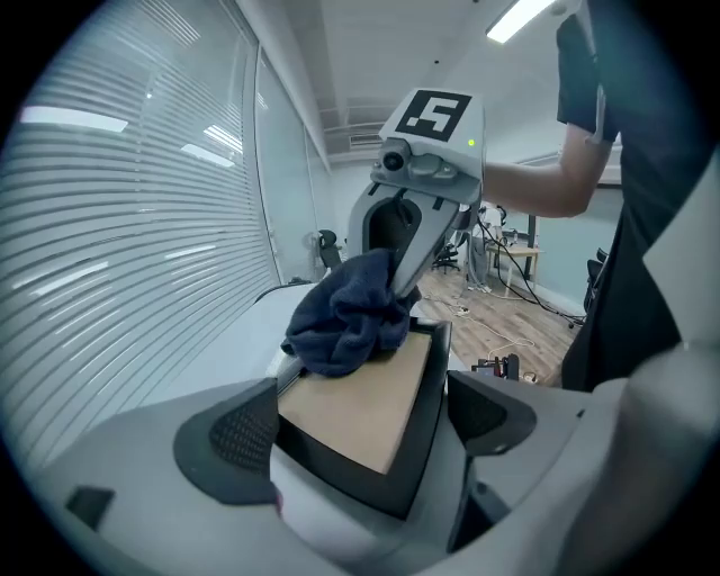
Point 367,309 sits 12cm from the camera.
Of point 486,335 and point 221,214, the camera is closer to point 221,214.
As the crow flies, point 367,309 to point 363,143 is 398cm.
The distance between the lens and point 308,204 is 149cm.
